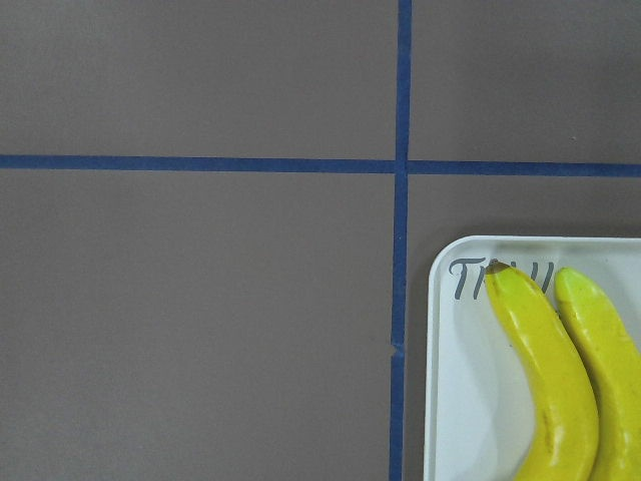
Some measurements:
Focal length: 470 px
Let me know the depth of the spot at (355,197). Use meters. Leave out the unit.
0.345
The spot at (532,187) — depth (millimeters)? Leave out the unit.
347
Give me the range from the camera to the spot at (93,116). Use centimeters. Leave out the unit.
33.9
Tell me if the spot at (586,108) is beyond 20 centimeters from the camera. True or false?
true
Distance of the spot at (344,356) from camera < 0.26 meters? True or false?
false
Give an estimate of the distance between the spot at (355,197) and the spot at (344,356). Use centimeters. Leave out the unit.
11.9
